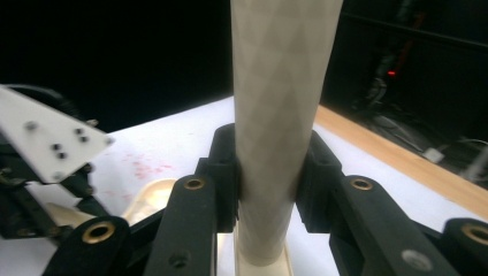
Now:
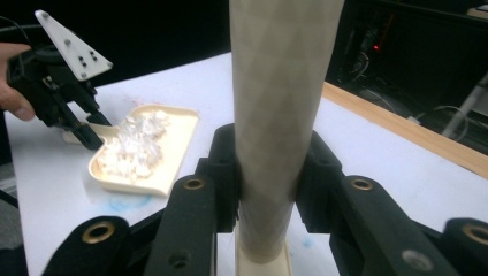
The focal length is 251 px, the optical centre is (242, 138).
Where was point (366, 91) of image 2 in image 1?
[381, 118]
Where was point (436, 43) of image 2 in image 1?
[460, 71]
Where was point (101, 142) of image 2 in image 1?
hidden
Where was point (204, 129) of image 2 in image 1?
hidden
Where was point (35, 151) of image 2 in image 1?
out of view
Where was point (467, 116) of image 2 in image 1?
out of view
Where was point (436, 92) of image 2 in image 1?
[460, 123]
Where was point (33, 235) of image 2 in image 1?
out of view
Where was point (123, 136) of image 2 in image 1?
hidden
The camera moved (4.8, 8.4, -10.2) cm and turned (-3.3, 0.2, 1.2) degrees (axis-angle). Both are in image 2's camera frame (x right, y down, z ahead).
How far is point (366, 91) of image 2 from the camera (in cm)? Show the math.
In image 1: (381, 118)
Lens distortion: small
Corrected for the turn = (381, 118) rotated by (3.3, -0.2, -1.2) degrees = (380, 101)
Disparity in x = 380 - 366 = 14 px
Pixels from centre = 380 - 242 = 138 px
Depth = (focal length × move right - pixels from centre × move ahead) / disparity = (251 × 4.8 - 138 × (-10.2)) / 14 = (1204.8 - (-1407.6)) / 14 = 2612.4 / 14 = 186.6 cm
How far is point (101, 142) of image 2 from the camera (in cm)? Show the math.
In image 1: hidden, so can't triangulate
Depth by eye ≈ 35.1 cm
